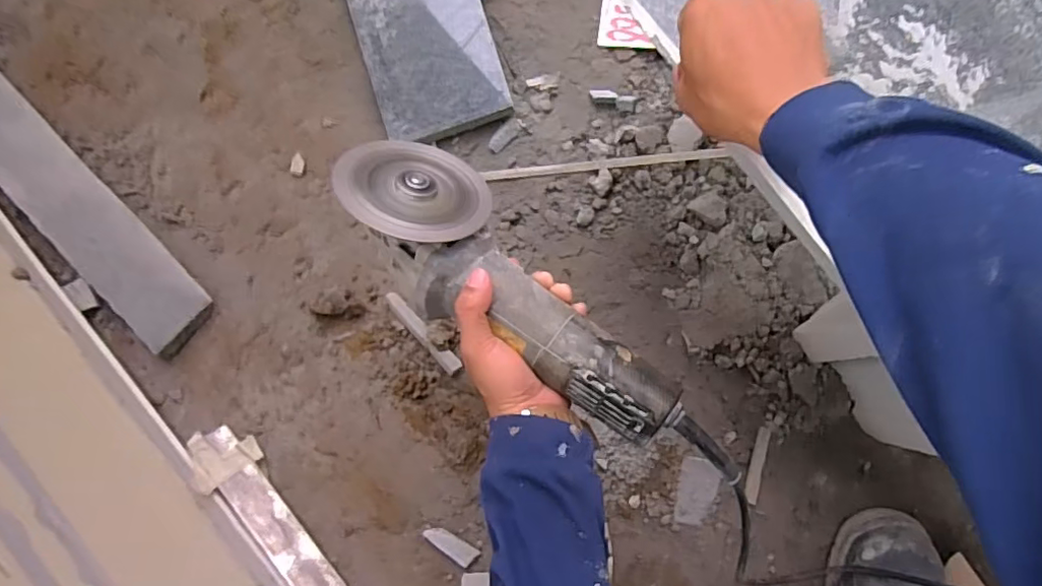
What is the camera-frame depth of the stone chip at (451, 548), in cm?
59.5
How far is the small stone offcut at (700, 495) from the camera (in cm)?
59.5
